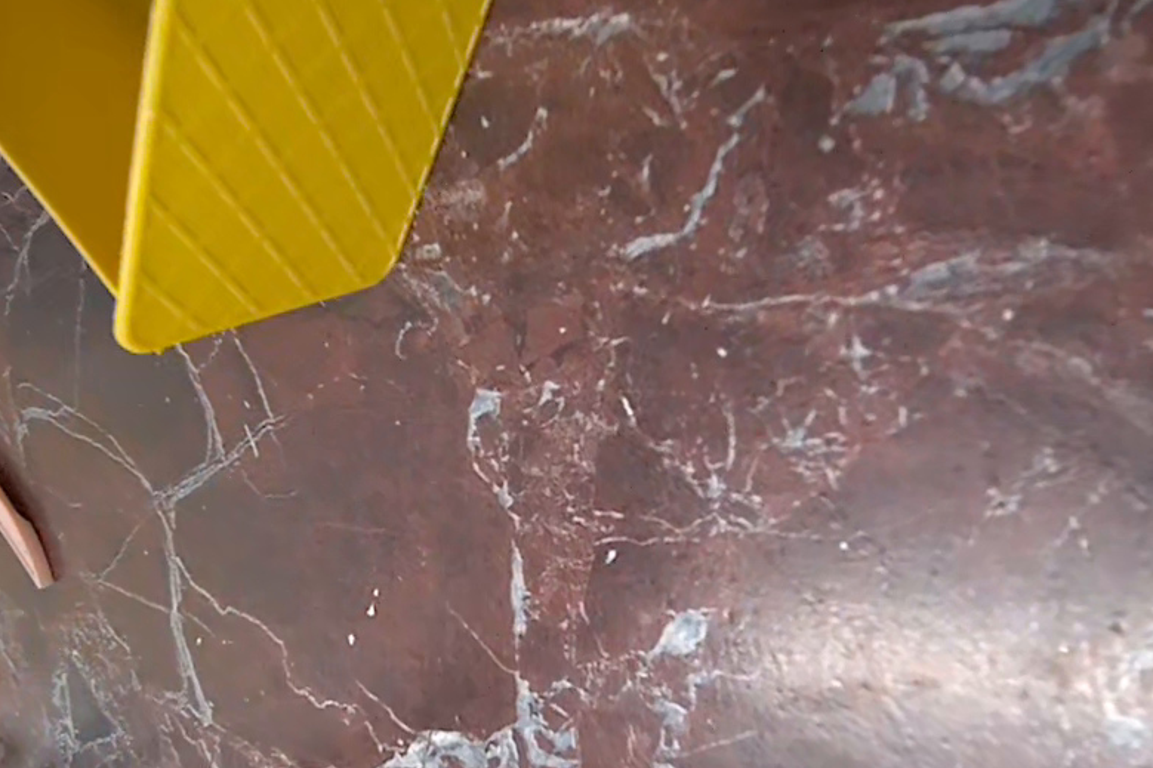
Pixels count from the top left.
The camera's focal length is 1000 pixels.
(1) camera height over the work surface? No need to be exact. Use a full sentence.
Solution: The lens's height over the work surface is 16 centimetres.
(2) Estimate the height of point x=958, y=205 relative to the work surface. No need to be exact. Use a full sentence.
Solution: Relative to the work surface, the height of point x=958, y=205 is 0 centimetres.
